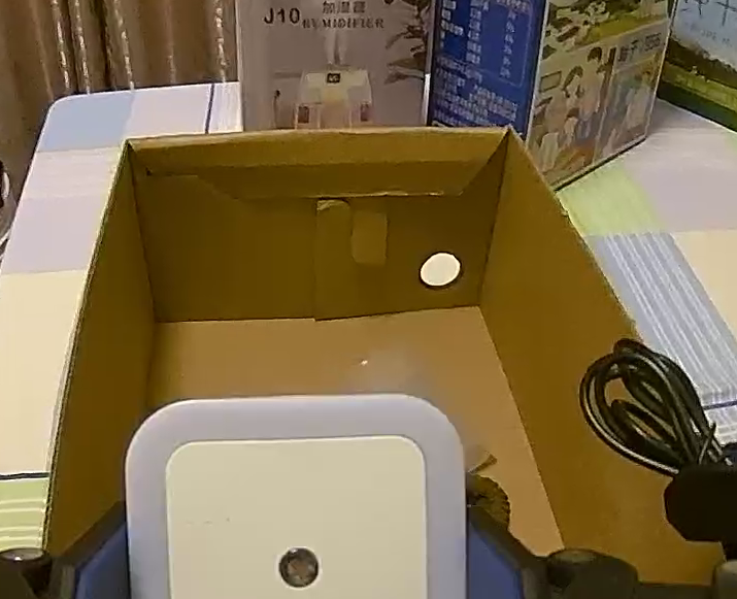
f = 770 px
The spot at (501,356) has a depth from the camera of 45.1 cm.
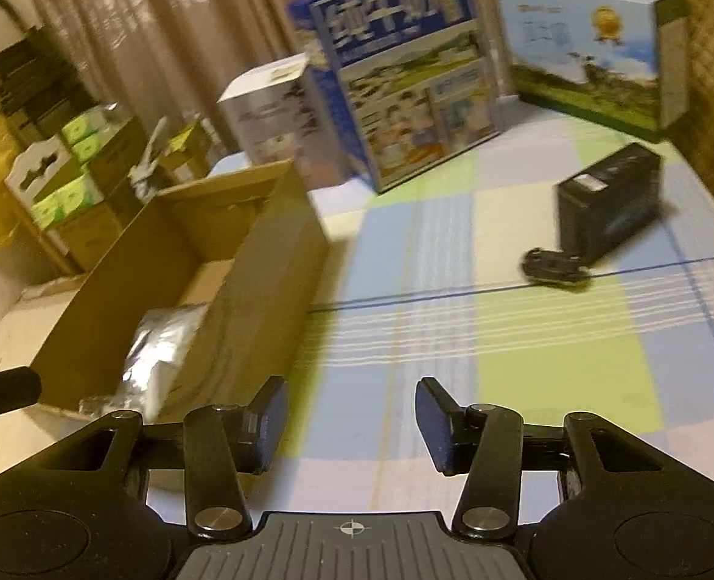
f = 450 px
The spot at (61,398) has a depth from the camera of 38.7 cm.
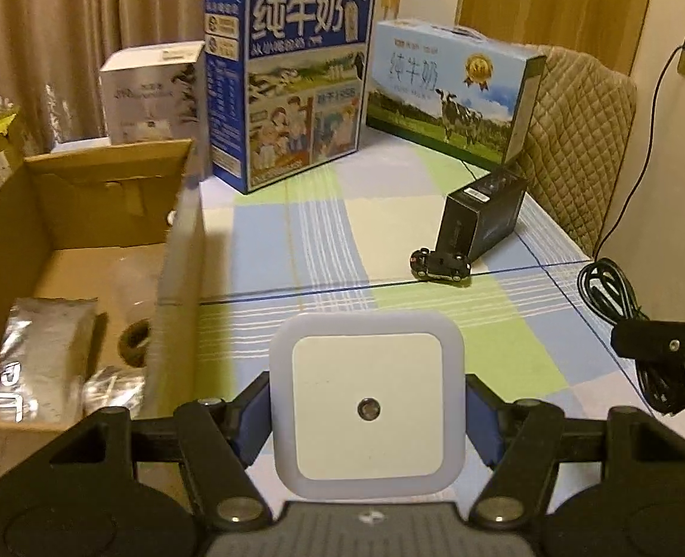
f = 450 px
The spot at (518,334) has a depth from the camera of 42.4 cm.
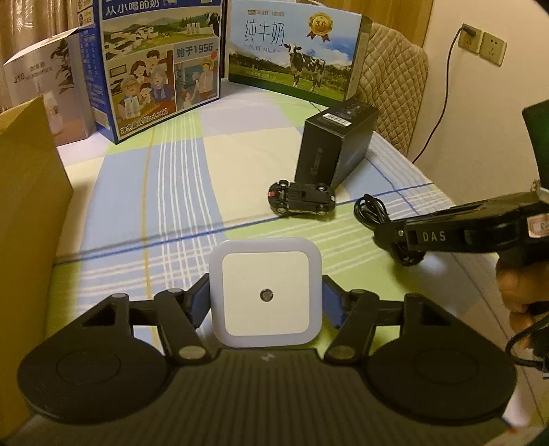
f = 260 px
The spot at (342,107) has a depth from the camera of 27.1 cm.
